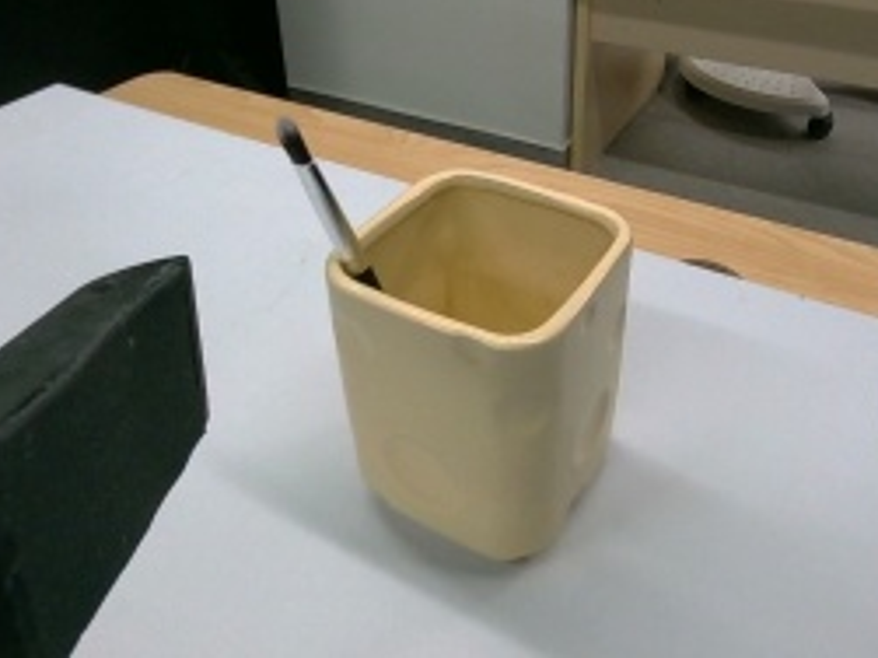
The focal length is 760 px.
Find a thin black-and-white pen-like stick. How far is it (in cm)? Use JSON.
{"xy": [344, 243], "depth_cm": 23.7}
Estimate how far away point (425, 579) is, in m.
0.266
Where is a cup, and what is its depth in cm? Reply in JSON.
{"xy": [480, 348], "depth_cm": 20.7}
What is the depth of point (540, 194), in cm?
26.9
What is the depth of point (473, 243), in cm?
29.5
